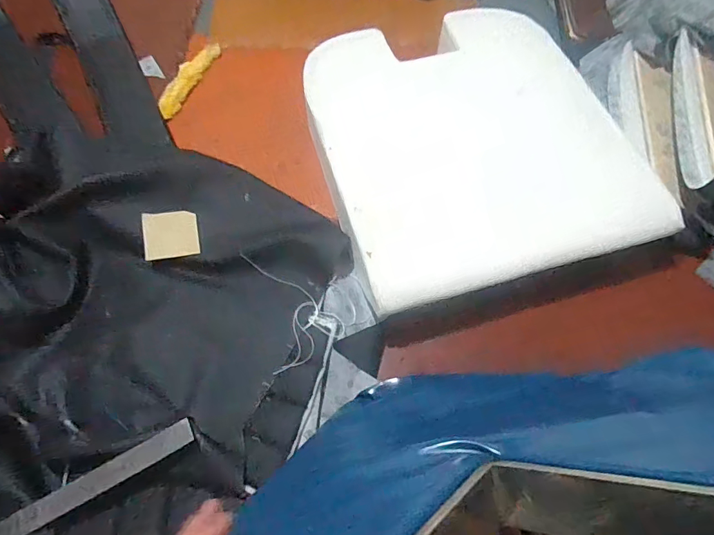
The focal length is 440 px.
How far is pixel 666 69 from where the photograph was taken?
86.0cm

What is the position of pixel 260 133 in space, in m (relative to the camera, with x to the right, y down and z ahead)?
(-0.198, -0.275, 0.907)

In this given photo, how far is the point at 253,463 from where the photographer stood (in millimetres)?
572

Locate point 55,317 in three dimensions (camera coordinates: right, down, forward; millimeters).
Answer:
(-450, 74, 660)

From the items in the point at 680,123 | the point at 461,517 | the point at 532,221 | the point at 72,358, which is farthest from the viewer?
the point at 680,123

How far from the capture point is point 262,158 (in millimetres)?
870

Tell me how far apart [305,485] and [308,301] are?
0.835ft

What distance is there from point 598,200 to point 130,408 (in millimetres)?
763

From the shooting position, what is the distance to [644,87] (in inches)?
34.30

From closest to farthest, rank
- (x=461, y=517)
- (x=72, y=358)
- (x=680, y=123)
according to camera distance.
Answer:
(x=461, y=517), (x=72, y=358), (x=680, y=123)

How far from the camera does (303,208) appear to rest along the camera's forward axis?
763 millimetres

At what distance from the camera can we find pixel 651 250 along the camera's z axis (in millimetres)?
748

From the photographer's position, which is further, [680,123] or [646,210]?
[680,123]

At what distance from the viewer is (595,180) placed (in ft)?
2.31

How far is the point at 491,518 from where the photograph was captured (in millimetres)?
557

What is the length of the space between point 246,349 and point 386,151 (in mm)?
405

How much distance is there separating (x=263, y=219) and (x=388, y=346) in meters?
0.30

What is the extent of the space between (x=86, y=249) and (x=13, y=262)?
0.10 meters

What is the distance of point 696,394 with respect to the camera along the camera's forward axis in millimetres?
447

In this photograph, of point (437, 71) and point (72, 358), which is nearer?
point (72, 358)

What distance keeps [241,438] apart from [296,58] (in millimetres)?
816

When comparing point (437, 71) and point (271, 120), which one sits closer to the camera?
point (437, 71)

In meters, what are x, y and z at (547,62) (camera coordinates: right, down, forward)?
(0.346, -0.372, 0.803)
